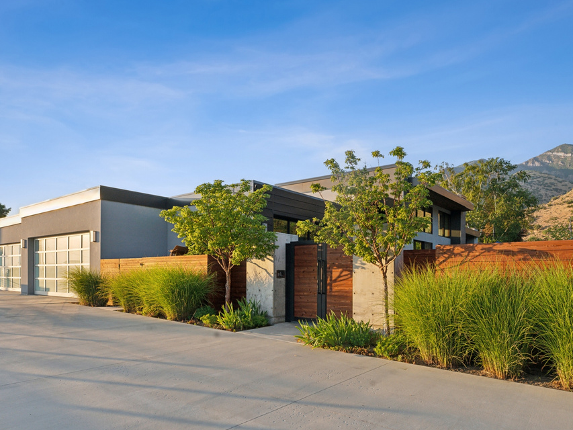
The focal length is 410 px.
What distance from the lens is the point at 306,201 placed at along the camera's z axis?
17.7 m

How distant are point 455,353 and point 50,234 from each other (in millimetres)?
19629

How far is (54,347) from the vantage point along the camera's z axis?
7971mm

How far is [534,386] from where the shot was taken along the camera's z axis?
528cm

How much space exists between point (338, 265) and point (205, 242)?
368cm

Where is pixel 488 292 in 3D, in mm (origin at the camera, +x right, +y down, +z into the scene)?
(3038, 1171, 6053)

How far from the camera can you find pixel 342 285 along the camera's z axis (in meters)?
9.63

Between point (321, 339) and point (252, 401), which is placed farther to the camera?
point (321, 339)

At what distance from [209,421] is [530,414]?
11.3ft

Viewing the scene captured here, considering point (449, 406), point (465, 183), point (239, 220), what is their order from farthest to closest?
1. point (465, 183)
2. point (239, 220)
3. point (449, 406)

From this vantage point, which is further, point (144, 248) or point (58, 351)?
point (144, 248)

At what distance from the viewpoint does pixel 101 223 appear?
1654cm

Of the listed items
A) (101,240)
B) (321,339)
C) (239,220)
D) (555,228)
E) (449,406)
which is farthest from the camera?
(555,228)

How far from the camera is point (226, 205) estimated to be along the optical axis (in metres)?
10.8

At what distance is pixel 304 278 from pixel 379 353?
3.80 metres

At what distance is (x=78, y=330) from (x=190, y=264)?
3.45 meters

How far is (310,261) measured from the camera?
10.4 meters

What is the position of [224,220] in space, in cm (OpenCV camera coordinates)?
(-157, 13, 1057)

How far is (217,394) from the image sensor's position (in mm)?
5134

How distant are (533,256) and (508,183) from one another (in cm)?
3696

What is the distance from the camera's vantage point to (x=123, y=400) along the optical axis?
496 cm

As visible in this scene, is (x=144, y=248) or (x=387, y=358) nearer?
(x=387, y=358)

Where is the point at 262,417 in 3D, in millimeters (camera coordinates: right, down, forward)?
(-243, 2127, 4345)
